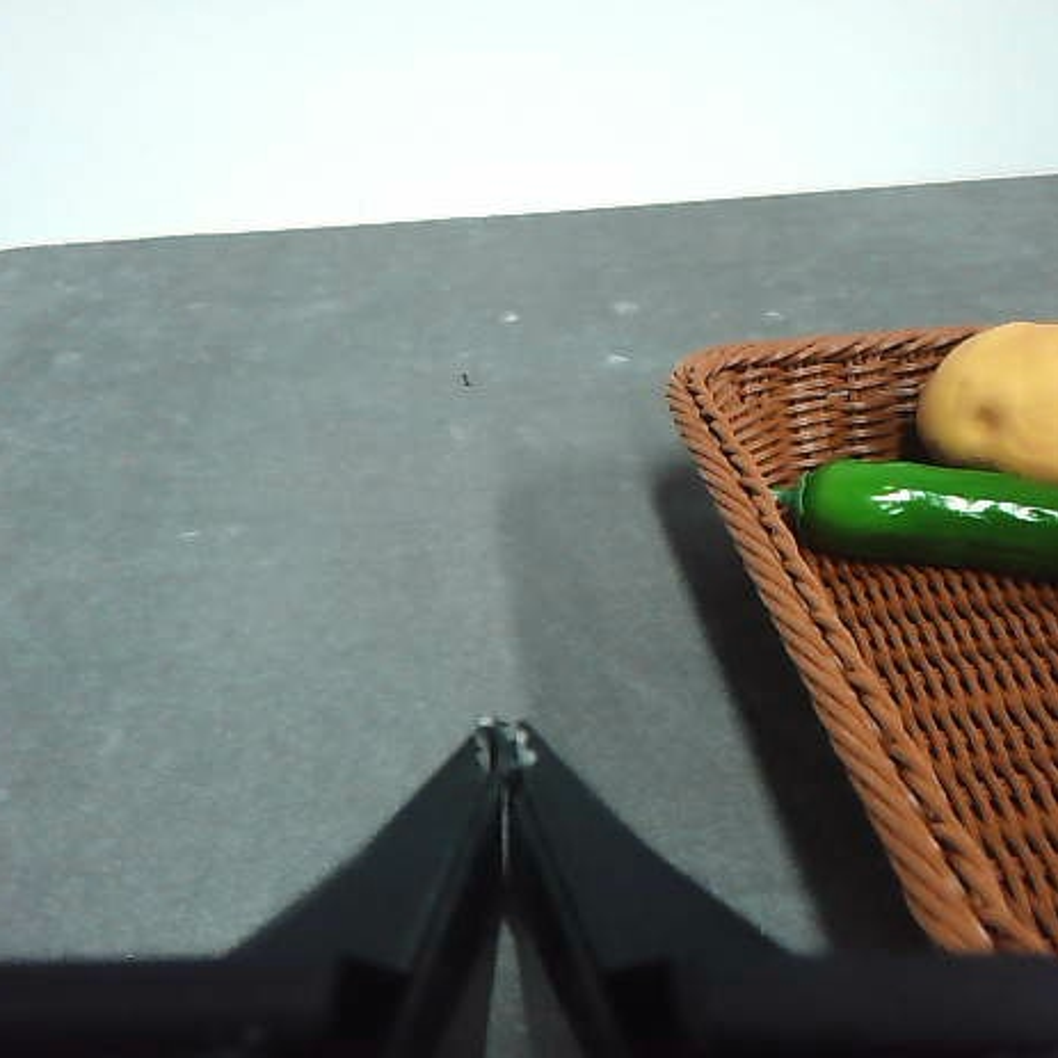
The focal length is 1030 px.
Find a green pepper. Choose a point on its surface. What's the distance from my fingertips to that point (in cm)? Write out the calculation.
Where the fingertips would meet: pixel (503, 757), depth ≈ 13.3 cm
Green pepper: pixel (915, 513), depth ≈ 32.5 cm
Ahead = object depth - fingertip depth = 32.5 - 13.3 = 19.2 cm
Right of the fingertips ≈ 12.8 cm
Down from the fingertips ≈ -3.8 cm
Total distance = √(ahead² + right² + down²) = √(19.2² + 12.8² + (-3.8)²) = 23.4 cm
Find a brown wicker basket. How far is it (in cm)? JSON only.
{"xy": [1022, 727], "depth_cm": 27.4}
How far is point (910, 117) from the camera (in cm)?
73.2
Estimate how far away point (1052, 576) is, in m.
0.32
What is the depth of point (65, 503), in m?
0.42
